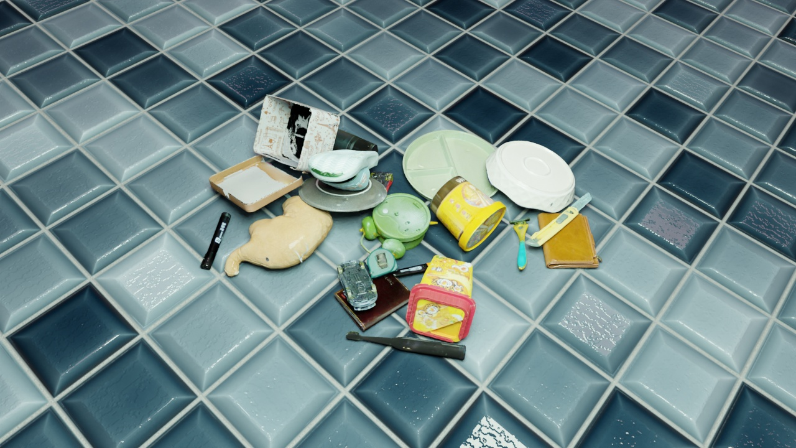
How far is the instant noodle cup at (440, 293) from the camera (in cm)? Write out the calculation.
Edges: (442, 256), (443, 341)
Actual span across the line of sight ≈ 15.3 cm
Span in the image = √((443 - 442)² + (341 - 256)²) = 85 px
Focal length ≈ 570 px
Depth = focal length × actual span / span in the image = 570 × 15.3 / 85 = 102.6 cm
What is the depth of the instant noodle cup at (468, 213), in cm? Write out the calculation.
Edges: (442, 185), (491, 234)
Actual span across the line of sight ≈ 13.7 cm
Span in the image = √((491 - 442)² + (234 - 185)²) = 69 px
Depth = focal length × actual span / span in the image = 570 × 13.7 / 69 = 113.2 cm
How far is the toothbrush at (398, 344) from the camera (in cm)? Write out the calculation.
Edges: (346, 335), (465, 353)
Actual span across the line of sight ≈ 21.4 cm
Span in the image = √((465 - 346)² + (353 - 335)²) = 120 px
Depth = focal length × actual span / span in the image = 570 × 21.4 / 120 = 101.7 cm
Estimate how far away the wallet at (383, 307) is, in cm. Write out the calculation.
Edges: (348, 314), (400, 281)
Actual span across the line of sight ≈ 11.6 cm
Span in the image = √((400 - 348)² + (314 - 281)²) = 62 px
Depth = focal length × actual span / span in the image = 570 × 11.6 / 62 = 106.6 cm
